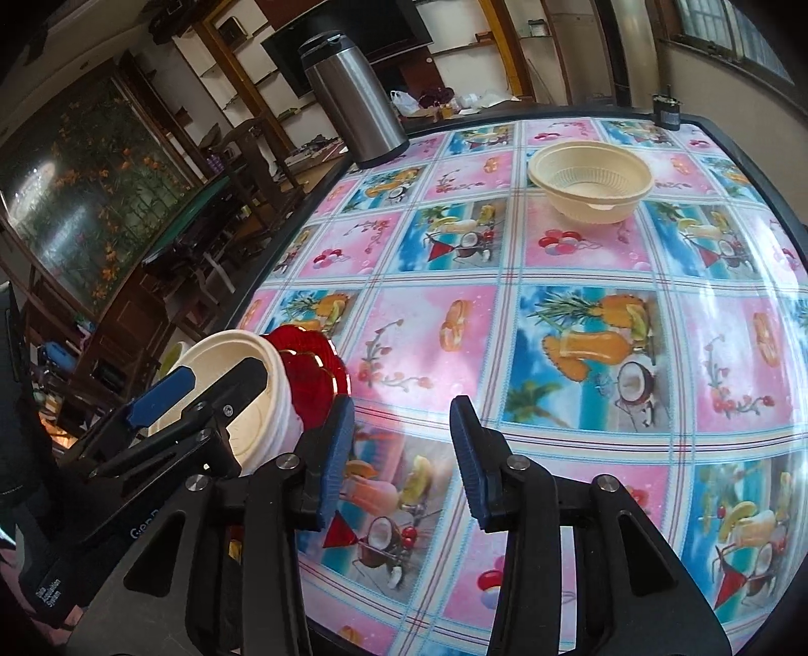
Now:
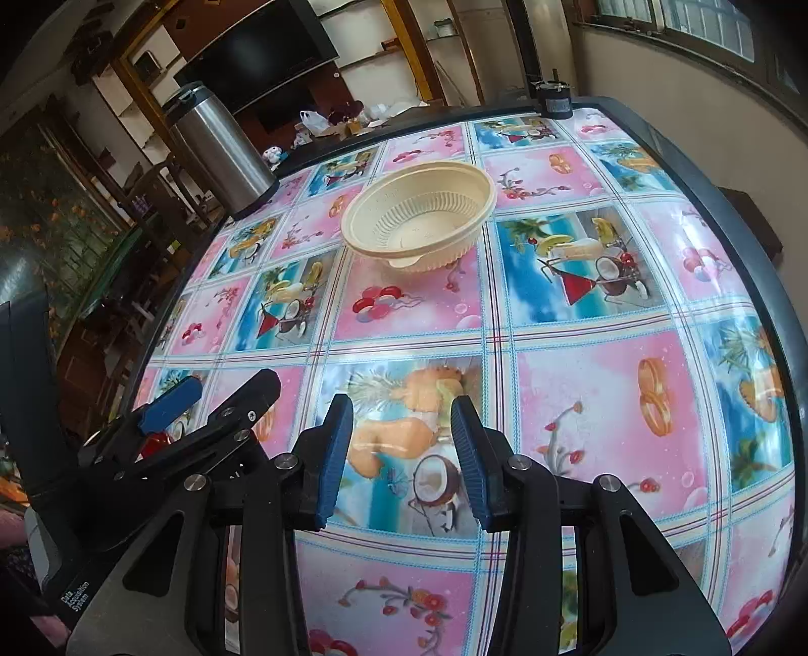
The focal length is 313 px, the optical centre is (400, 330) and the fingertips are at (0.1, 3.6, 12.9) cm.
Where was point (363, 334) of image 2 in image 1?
[554, 264]
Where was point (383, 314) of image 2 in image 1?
[570, 251]
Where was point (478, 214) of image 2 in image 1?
[646, 187]
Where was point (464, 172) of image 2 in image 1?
[621, 155]
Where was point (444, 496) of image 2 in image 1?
[643, 396]
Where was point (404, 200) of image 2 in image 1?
[571, 167]
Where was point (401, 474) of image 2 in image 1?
[607, 377]
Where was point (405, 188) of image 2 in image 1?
[572, 157]
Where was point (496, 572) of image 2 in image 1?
[684, 463]
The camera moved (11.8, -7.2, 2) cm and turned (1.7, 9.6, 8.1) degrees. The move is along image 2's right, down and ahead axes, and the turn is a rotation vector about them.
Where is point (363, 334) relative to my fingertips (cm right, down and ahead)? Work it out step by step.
Match in image 1: (554, 264)
Lens distortion: too large to triangulate
Depth by eye ≈ 25.8 cm
Right of the camera = (x − centre x) × depth ÷ focal length = (363 − 400) × 25.8 ÷ 313 = -3.0 cm
Down from the camera = (y − centre y) × depth ÷ focal length = (334 − 330) × 25.8 ÷ 313 = 0.3 cm
Offset = (right, down, depth) − fingertips = (-3.0, 0.3, 25.8) − (0.1, 3.6, 12.9) = (-3.1, -3.3, 12.9) cm
Between the fingers? no
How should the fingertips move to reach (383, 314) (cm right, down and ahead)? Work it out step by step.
Match in image 1: (570, 251)
Lens distortion: too large to triangulate
Depth by eye ≈ 26.2 cm
Right of the camera = (x − centre x) × depth ÷ focal length = (383 − 400) × 26.2 ÷ 313 = -1.4 cm
Down from the camera = (y − centre y) × depth ÷ focal length = (314 − 330) × 26.2 ÷ 313 = -1.3 cm
Offset = (right, down, depth) − fingertips = (-1.4, -1.3, 26.2) − (0.1, 3.6, 12.9) = (-1.5, -4.9, 13.3) cm
Between the fingers? no
